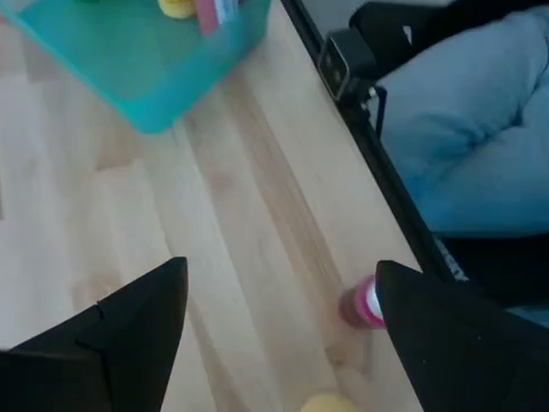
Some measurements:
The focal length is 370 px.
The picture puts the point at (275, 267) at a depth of 30.2 cm.
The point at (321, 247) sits 30.8 cm from the camera.
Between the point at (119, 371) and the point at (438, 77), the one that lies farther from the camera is the point at (438, 77).
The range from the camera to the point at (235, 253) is 30.5 cm.
